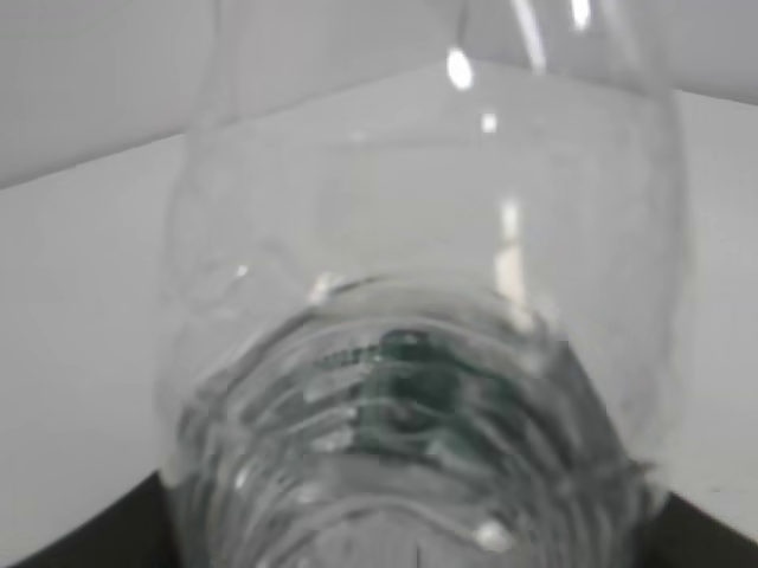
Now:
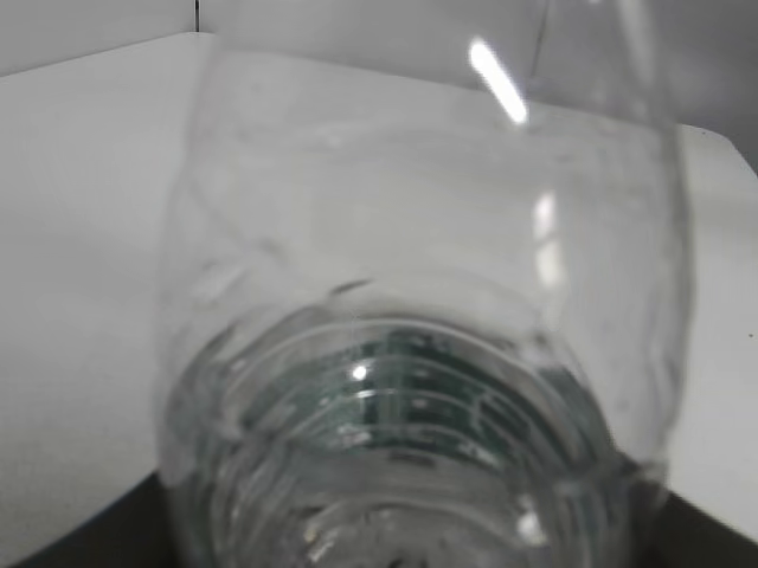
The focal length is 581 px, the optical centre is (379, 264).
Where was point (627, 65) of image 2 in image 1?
out of view
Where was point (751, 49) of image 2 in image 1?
out of view
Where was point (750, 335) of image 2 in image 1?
out of view
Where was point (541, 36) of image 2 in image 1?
out of view
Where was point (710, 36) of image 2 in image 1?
out of view
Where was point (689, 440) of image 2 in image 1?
out of view
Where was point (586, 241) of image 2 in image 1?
out of view
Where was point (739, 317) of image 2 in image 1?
out of view
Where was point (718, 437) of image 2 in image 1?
out of view
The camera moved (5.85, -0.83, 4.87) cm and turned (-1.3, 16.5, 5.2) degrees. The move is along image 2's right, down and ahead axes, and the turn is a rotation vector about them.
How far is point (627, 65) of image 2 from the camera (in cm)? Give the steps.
Match in image 1: out of view, so can't triangulate
Depth by eye ≈ 58.3 cm
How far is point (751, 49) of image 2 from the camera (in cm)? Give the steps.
Match in image 1: out of view, so can't triangulate
Depth by eye ≈ 54.3 cm
